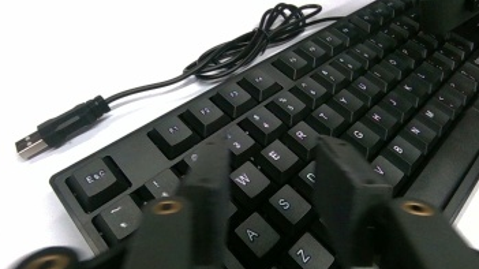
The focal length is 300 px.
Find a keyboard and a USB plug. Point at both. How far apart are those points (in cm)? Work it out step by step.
Keyboard: pixel (400, 89), depth ≈ 17.6 cm
USB plug: pixel (59, 129), depth ≈ 14.5 cm
Gap in the image plane ≈ 18.5 cm
Depth gap = 17.6 − 14.5 = 3.1 cm
Straight-line distance = √(gap in the image plane² + depth gap²) = √(18.5² + 3.1²) = 18.8 cm
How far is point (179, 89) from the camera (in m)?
0.184
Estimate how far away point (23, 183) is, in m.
0.136
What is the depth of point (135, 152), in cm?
13.1
